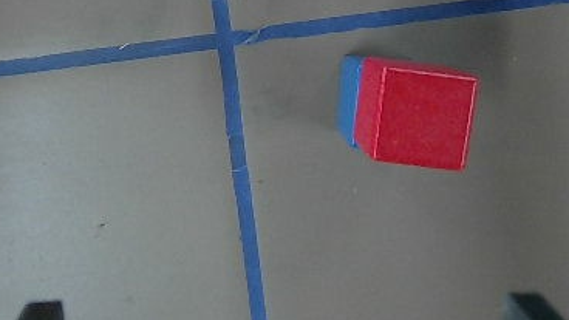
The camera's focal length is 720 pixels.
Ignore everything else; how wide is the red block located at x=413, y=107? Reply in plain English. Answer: That'd be about 0.058 m.
